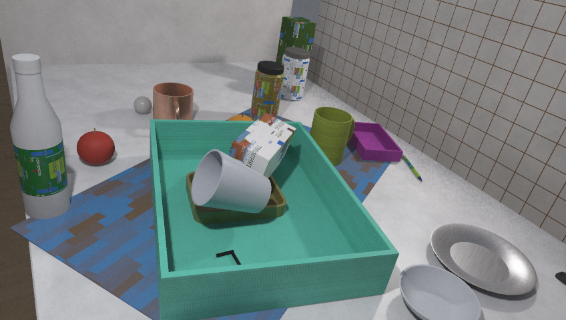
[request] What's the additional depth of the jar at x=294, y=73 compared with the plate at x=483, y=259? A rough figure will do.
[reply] The jar at x=294, y=73 is more remote from the camera than the plate at x=483, y=259 by 45 centimetres.
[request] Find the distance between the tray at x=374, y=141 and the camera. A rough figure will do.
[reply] The distance from the camera to the tray at x=374, y=141 comes out to 102 centimetres.
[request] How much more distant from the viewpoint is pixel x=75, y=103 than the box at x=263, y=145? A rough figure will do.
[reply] Measured from the camera, pixel x=75, y=103 sits behind the box at x=263, y=145 by 27 centimetres.
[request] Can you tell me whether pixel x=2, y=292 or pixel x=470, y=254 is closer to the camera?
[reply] Comparing how far pixel x=2, y=292 and pixel x=470, y=254 are from the camera, the nearer is pixel x=470, y=254.
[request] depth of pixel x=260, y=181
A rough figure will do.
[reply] Pixel x=260, y=181 is at a depth of 62 centimetres.
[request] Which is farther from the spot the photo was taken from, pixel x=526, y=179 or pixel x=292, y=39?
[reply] Seen from the camera, of pixel x=526, y=179 and pixel x=292, y=39 the further one is pixel x=292, y=39.
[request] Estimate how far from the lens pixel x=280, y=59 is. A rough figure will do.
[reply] The estimated depth of pixel x=280, y=59 from the camera is 123 centimetres.
